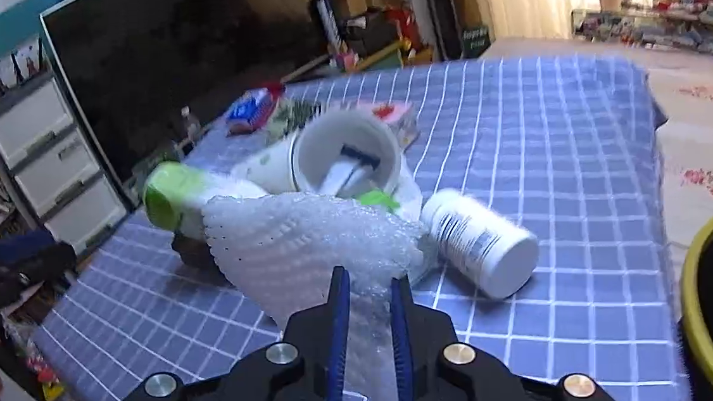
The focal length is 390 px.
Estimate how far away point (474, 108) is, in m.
0.464
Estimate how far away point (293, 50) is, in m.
2.059
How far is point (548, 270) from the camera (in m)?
0.245
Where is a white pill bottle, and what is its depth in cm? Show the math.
Pixel: (482, 241)
Edge pixels: (459, 271), (494, 211)
Size in the image = √((494 - 459)² + (271 - 211)²) = 69 px
Actual size ≈ 4.4 cm
Depth = focal length · actual size / size in the image = 390 · 4.4 / 69 = 24.9 cm
